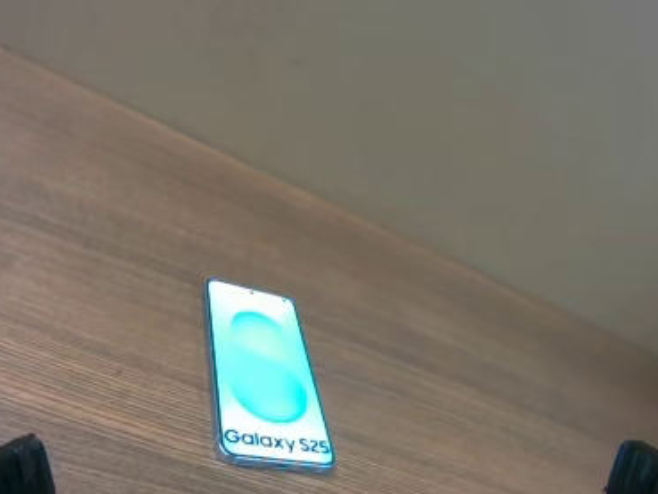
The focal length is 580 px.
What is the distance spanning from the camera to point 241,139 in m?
0.600

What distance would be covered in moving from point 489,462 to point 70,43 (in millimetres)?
515

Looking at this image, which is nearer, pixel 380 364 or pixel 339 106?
pixel 380 364

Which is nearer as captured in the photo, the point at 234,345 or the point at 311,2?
the point at 234,345

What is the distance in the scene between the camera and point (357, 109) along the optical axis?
586mm

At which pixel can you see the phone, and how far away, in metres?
(264, 371), 0.354 metres

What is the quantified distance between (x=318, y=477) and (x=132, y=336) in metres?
0.133

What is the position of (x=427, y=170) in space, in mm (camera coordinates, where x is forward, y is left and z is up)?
(621, -105, 82)

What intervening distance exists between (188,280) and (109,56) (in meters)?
0.276

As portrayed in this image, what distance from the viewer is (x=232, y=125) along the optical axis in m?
0.592

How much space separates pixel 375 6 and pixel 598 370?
451 millimetres

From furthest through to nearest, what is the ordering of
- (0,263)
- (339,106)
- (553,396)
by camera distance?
(339,106) > (553,396) > (0,263)

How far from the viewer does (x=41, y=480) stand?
92 mm

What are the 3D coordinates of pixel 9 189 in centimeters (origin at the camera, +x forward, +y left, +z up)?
(38.8, 21.2, 3.8)

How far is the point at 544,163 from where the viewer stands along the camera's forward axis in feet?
2.035

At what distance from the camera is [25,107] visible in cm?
47.9

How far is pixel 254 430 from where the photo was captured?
314 millimetres

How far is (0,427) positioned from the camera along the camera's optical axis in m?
0.255
